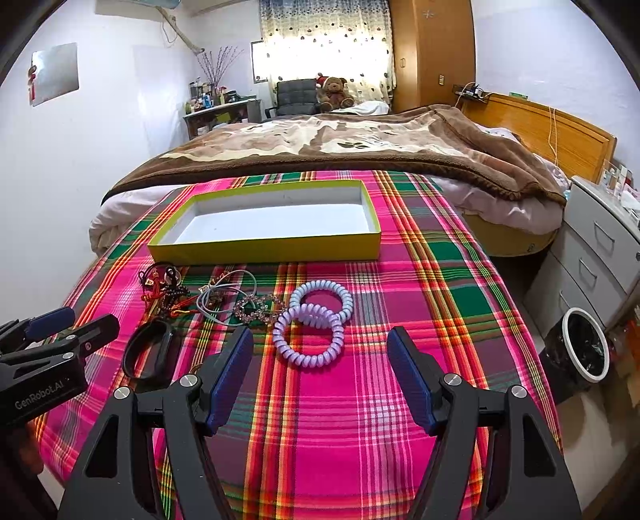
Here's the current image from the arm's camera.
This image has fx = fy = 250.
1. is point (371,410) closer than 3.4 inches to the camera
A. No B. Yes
A
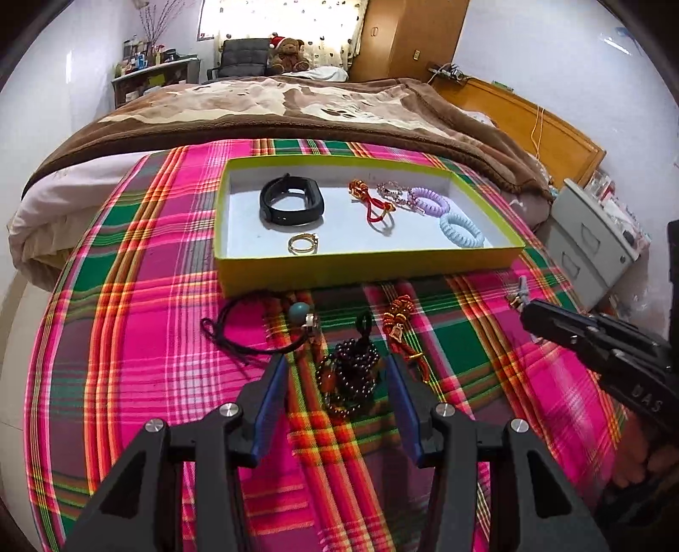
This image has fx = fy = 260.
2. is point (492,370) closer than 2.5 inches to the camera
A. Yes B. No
B
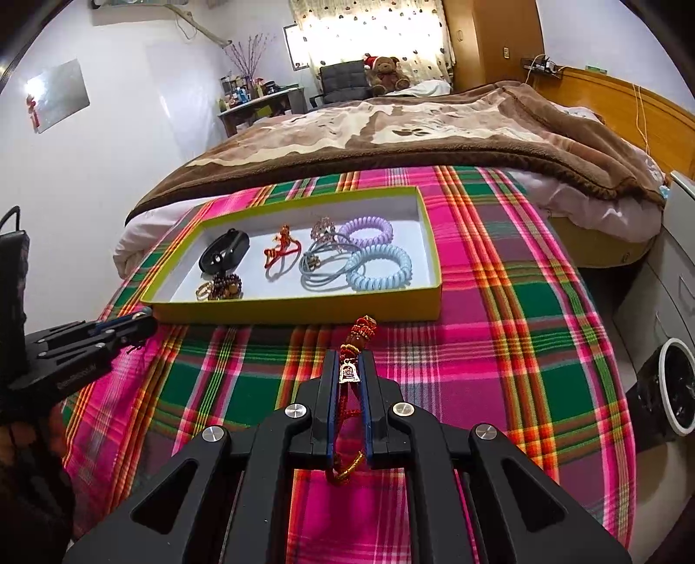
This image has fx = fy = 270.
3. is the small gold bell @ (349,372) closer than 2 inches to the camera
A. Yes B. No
B
